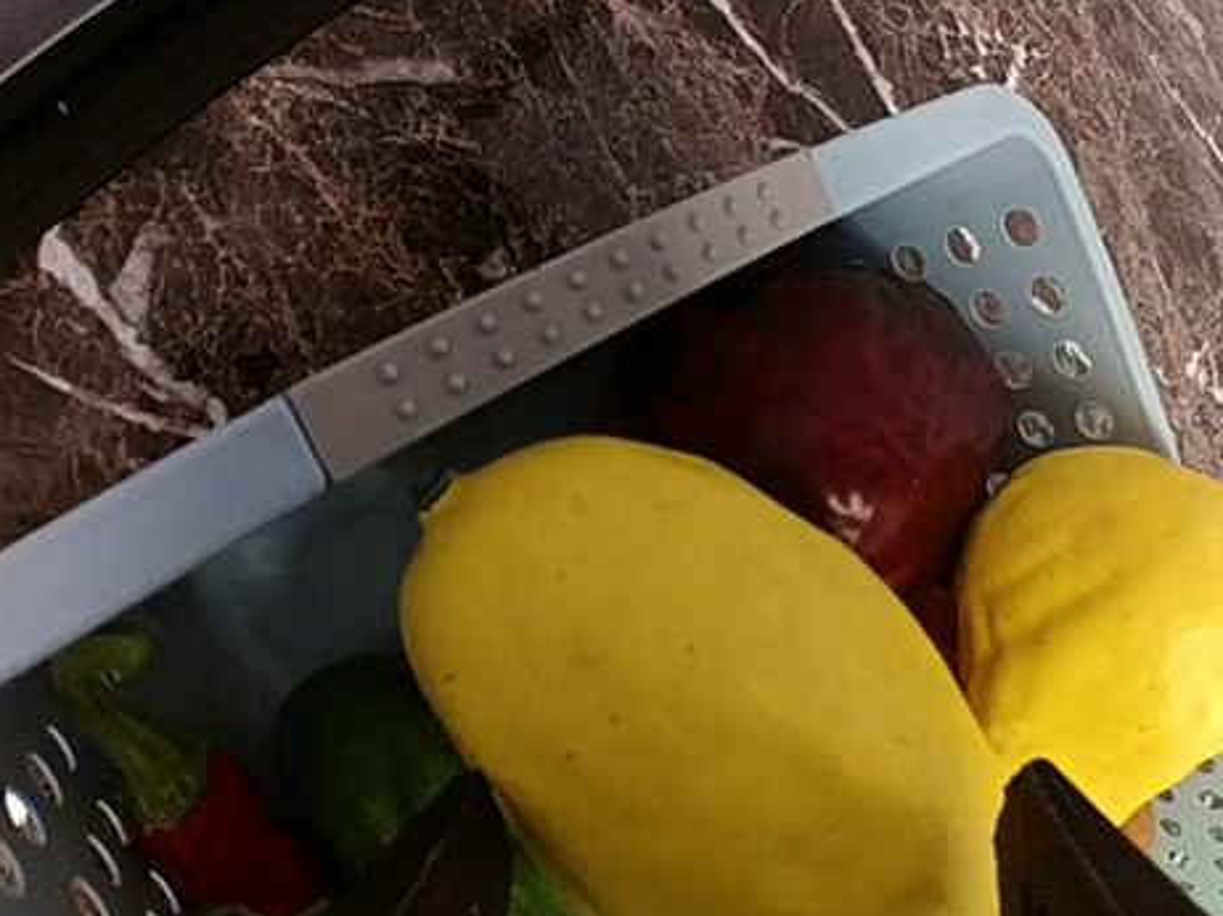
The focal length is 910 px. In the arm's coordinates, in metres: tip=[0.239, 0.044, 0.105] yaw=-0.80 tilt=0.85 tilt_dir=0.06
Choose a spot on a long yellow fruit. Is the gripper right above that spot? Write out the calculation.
Long yellow fruit: at (692, 679)
Spot straight below the gripper: (756, 815)
Error right in the image ≈ -0.009 m
Error up in the image ≈ 0.018 m
Image right, in the arm's axes = (cos(yaw), sin(yaw)) = (cos(-0.80), sin(-0.80)) = (0.697, -0.717)
Image up, in the arm's axes = (-sin(yaw), cos(yaw)) = (0.717, 0.697)
Move = error right × image right + error up × image up = -0.009 × (0.697, -0.717) + 0.018 × (0.717, 0.697) = (0.007, 0.019) m
New position = tip + move = (0.239, 0.044) + (0.007, 0.019) = (0.246, 0.063) m
Length of the move = √(0.007² + 0.019²) = 0.02025 m
Lined up (within 0.02 m)? 0.02025 ≥ 0.02, so no
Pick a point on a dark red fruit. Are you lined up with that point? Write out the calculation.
Dark red fruit: at (824, 395)
Spot straight below the gripper: (756, 815)
Error right in the image ≈ 0.036 m
Error up in the image ≈ 0.053 m
Image right, in the arm's axes = (cos(yaw), sin(yaw)) = (cos(-0.80), sin(-0.80)) = (0.697, -0.717)
Image up, in the arm's axes = (-sin(yaw), cos(yaw)) = (0.717, 0.697)
Move = error right × image right + error up × image up = 0.036 × (0.697, -0.717) + 0.053 × (0.717, 0.697) = (0.063, 0.011) m
New position = tip + move = (0.239, 0.044) + (0.063, 0.011) = (0.302, 0.055) m
Length of the move = √(0.063² + 0.011²) = 0.064 m
Lined up (within 0.02 m)? 0.064 ≥ 0.02, so no
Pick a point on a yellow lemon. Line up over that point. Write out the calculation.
Yellow lemon: at (1129, 604)
Spot straight below the gripper: (756, 815)
Error right in the image ≈ 0.067 m
Error up in the image ≈ 0.017 m
Image right, in the arm's axes = (cos(yaw), sin(yaw)) = (cos(-0.80), sin(-0.80)) = (0.697, -0.717)
Image up, in the arm's axes = (-sin(yaw), cos(yaw)) = (0.717, 0.697)
Move = error right × image right + error up × image up = 0.067 × (0.697, -0.717) + 0.017 × (0.717, 0.697) = (0.059, -0.036) m
New position = tip + move = (0.239, 0.044) + (0.059, -0.036) = (0.298, 0.008) m
Length of the move = √(0.059² + (-0.036)²) = 0.069 m
Lined up to begin with (within 0.02 m)? 0.069 ≥ 0.02, so no
